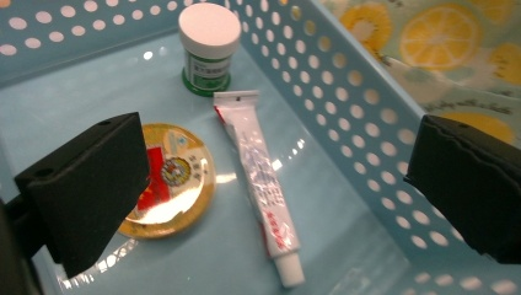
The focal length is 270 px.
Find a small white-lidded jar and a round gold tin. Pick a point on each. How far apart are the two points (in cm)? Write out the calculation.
Small white-lidded jar: pixel (210, 46), depth ≈ 16.7 cm
Round gold tin: pixel (178, 178), depth ≈ 15.9 cm
Offset across the image ≈ 8.4 cm
Depth offset = 16.7 − 15.9 = 0.8 cm
Distance = √(offset across the image² + depth offset²) = √(8.4² + 0.8²) = 8.4 cm
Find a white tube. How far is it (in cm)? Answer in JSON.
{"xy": [262, 178], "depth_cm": 17.3}
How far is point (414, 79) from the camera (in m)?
0.216
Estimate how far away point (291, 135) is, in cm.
21.3
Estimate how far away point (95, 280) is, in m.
0.150
